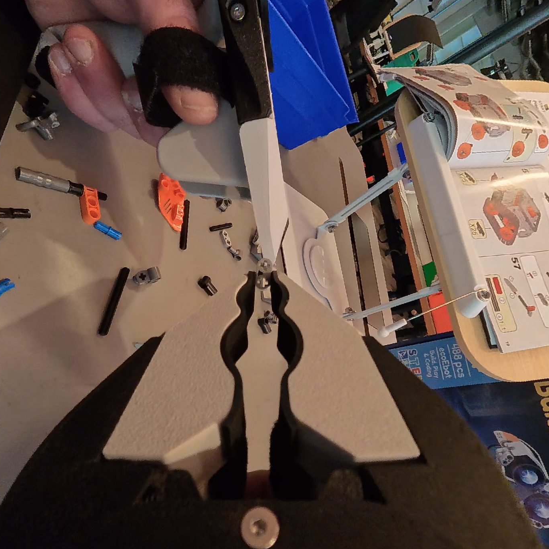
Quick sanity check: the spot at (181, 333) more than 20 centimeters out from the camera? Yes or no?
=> no
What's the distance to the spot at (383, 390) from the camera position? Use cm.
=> 7.6
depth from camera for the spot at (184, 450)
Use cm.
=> 6.1
